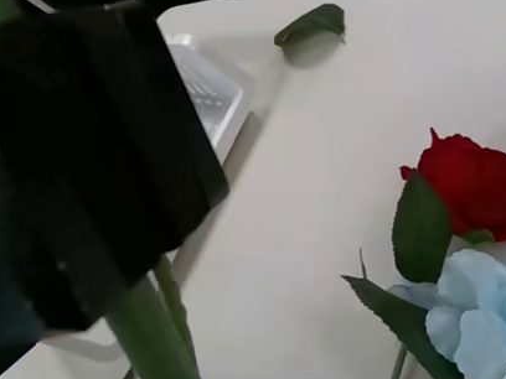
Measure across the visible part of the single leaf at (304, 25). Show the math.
Actual size: about 7.5 cm
Endpoints: (280, 30), (344, 18)
Size in pixels = sqrt((344 - 280)^2 + (30 - 18)^2) = 65 px
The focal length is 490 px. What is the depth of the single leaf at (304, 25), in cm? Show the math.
Depth = focal length * actual size / size in pixels = 490 * 7.5 / 65 = 56.5 cm
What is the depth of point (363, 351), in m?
0.369
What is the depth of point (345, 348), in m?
0.380
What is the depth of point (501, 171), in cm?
30.3
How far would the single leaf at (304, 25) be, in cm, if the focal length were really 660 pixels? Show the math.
Depth = focal length * actual size / size in pixels = 660 * 7.5 / 65 = 76.2 cm
